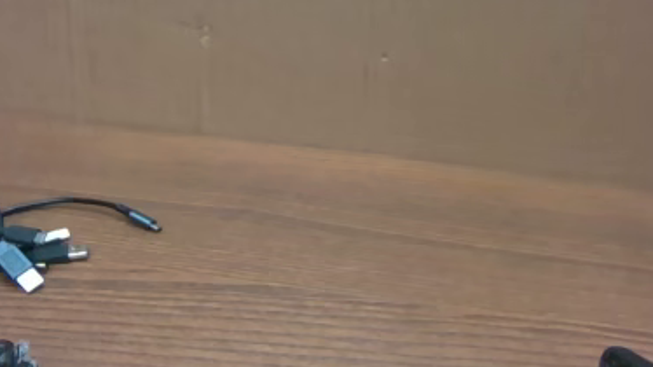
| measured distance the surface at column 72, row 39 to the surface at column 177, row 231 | 29.2 centimeters |
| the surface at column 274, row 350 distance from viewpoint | 35.5 centimeters |
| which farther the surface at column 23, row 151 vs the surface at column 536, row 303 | the surface at column 23, row 151 |
